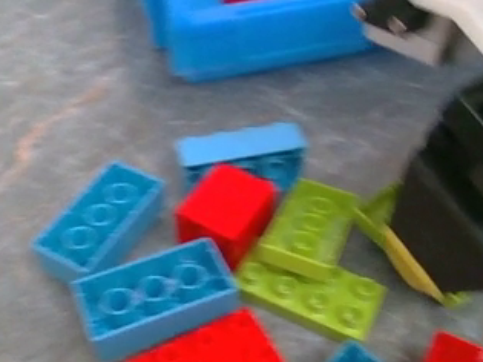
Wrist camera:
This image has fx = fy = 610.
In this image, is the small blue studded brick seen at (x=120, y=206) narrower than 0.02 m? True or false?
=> False.
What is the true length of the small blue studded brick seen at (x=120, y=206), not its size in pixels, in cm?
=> 6.7 cm.
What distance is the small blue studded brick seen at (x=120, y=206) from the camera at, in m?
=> 0.290 m.
